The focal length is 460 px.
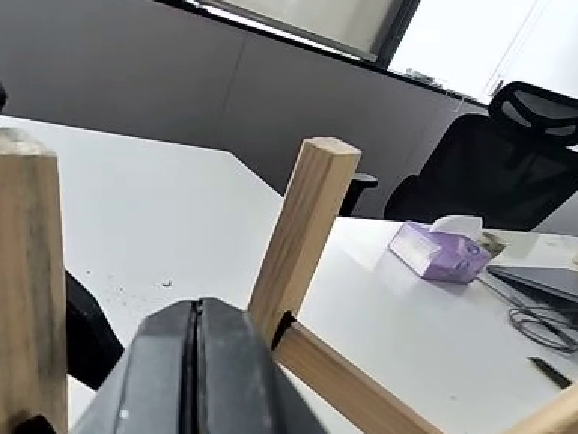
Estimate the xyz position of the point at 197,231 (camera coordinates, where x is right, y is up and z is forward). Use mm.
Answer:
(-125, -19, 623)

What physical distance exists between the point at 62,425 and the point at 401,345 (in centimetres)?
48.0

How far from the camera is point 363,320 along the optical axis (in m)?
0.58

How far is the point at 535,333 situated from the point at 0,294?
792mm

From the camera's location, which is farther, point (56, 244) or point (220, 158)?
point (220, 158)

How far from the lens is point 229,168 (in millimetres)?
915

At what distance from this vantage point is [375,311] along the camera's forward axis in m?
0.62

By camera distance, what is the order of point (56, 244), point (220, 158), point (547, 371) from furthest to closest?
point (220, 158), point (547, 371), point (56, 244)

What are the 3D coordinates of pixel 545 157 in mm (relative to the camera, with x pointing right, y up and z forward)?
(828, 180, 1714)

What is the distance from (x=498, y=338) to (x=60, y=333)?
68.4cm

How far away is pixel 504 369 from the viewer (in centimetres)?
61.3

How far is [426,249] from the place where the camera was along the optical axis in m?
0.79

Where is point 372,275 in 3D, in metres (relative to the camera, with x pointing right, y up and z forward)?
(0.125, -0.090, 0.719)

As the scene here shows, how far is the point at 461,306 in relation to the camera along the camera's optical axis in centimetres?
74.3

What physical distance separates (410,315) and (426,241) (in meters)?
0.18

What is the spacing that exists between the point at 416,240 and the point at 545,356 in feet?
0.81

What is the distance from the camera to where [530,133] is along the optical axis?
1742 mm

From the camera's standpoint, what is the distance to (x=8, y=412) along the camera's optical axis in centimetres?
12.0

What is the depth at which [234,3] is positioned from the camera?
63.08 inches

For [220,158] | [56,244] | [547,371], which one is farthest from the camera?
[220,158]

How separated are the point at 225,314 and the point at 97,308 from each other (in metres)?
0.08

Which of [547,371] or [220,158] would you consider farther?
[220,158]
